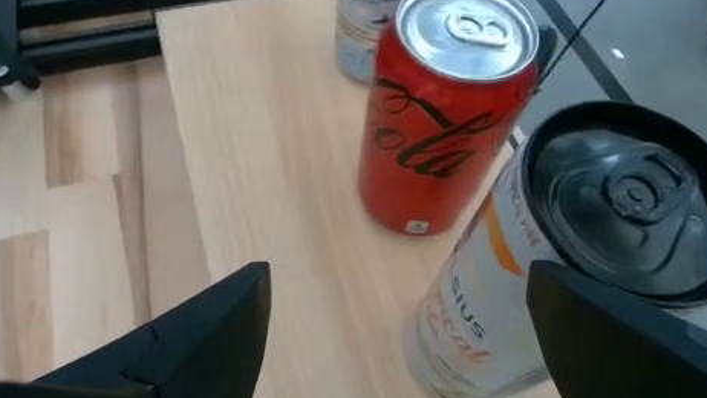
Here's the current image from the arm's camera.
The range from the camera to the spot at [65, 204] is 32 cm.
The range from the camera to the red Coca-Cola can at [447, 98] is 18 cm.
The range from the camera to the spot at [438, 195] is 23 cm.
